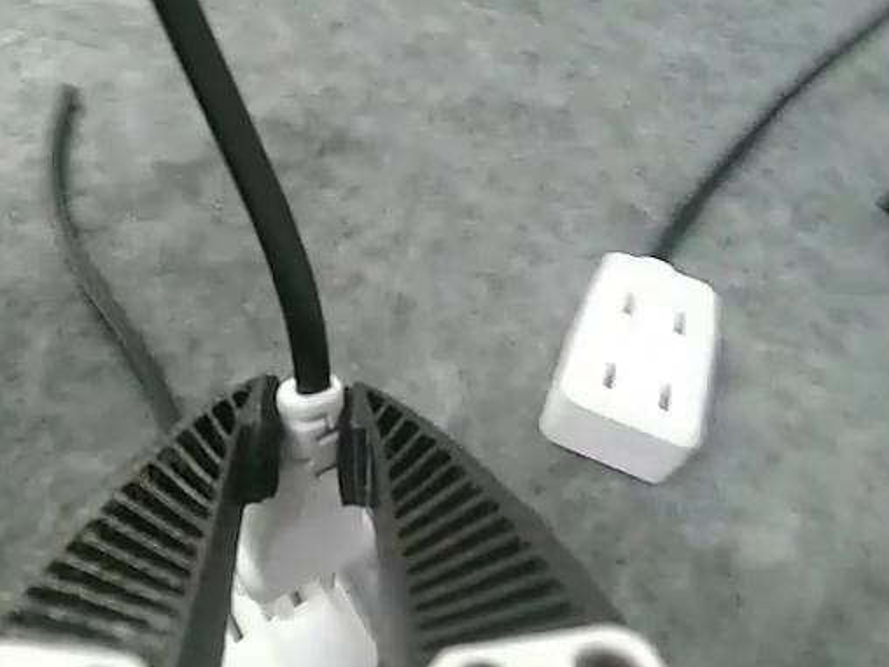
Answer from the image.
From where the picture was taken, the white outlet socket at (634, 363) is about 17 centimetres away.
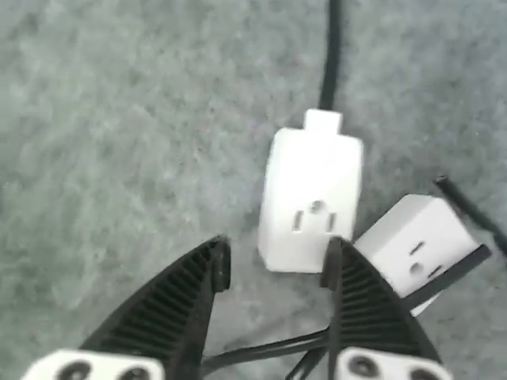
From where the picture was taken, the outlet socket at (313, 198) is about 12 centimetres away.
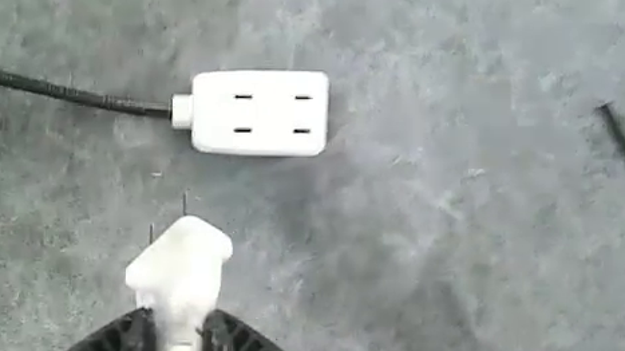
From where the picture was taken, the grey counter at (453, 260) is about 26 centimetres away.
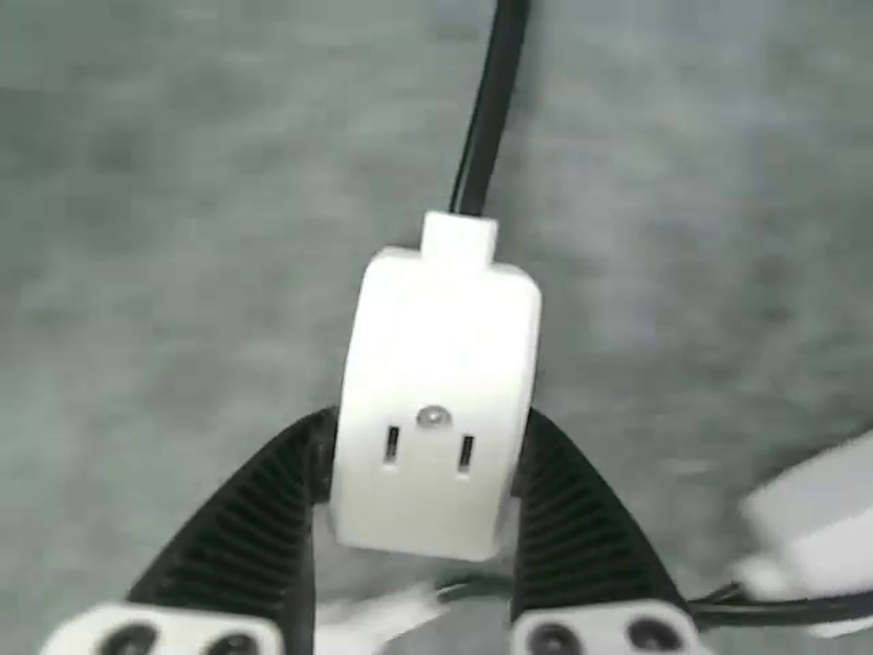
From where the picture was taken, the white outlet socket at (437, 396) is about 10 centimetres away.
